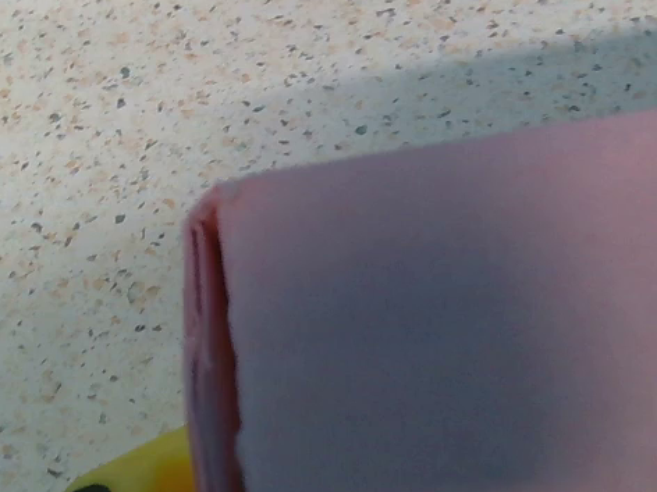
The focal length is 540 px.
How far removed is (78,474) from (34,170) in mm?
90

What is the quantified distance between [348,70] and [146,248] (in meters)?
0.080

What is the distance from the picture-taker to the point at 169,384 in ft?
0.444

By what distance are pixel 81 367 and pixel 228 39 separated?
4.31 inches

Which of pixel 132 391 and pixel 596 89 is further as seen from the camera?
pixel 596 89

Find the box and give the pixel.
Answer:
[471, 357]

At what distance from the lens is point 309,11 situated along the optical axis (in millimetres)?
174

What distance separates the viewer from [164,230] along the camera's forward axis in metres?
0.150

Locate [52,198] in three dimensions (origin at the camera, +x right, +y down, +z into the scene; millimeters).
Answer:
(-83, -14, 156)

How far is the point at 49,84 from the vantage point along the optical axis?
171mm

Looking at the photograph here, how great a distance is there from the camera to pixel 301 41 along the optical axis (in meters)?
0.170

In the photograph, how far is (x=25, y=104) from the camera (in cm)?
16.9

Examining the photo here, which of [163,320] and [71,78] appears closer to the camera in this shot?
[163,320]

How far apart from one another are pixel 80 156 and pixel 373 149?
0.293ft

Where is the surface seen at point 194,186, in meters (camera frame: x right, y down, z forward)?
(-0.039, -0.017, 0.154)

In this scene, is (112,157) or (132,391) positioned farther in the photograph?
(112,157)

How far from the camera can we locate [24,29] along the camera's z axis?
18.0 cm

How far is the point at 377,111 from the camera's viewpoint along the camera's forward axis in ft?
0.522
